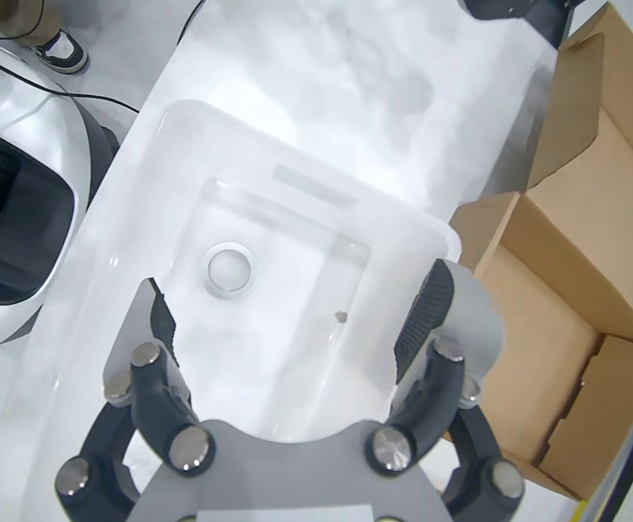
- farther from lens, point (256, 28) or point (531, 145): point (531, 145)
- viewer distance to point (363, 76) (cm): 26.9
- the counter located at (344, 40)–point (363, 76) distance (cm): 4.2
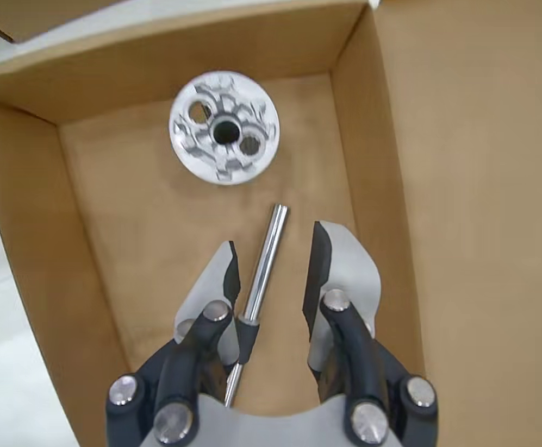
- farther from lens, point (158, 172) or the box located at (487, 162): point (158, 172)
- viewer distance to the rod located at (265, 263) (cm): 19.2
- the rod located at (265, 263)–point (523, 331) distance (cm): 15.5
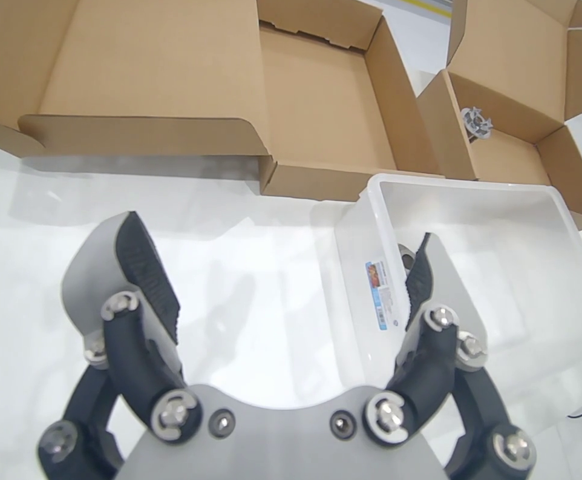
- farther from lens, the cardboard box located at (147, 41) or the white table located at (39, 241): cardboard box
- viewer distance to point (402, 82) (cm): 40.6
- the cardboard box located at (147, 41)–the white table located at (39, 241) distance (cm): 23.4
